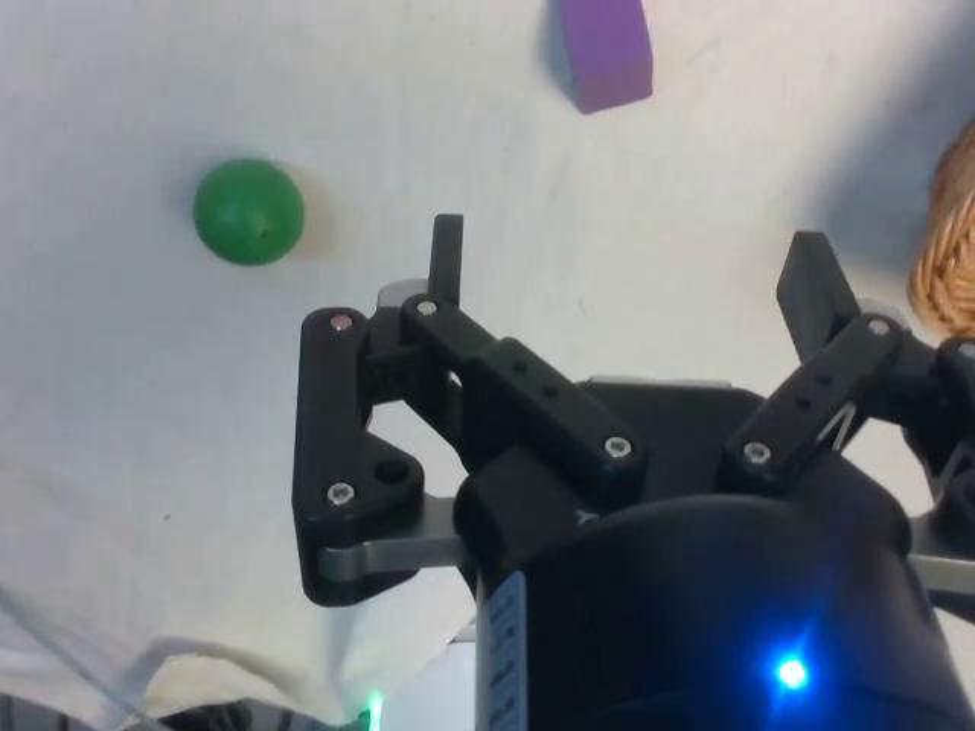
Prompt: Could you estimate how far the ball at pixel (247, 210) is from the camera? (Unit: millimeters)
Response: 367 millimeters

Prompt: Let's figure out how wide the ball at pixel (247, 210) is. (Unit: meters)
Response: 0.044 meters

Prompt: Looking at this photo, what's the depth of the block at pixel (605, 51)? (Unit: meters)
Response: 0.334 meters

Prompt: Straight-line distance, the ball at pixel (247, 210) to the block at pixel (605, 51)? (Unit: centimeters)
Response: 15.0 centimeters

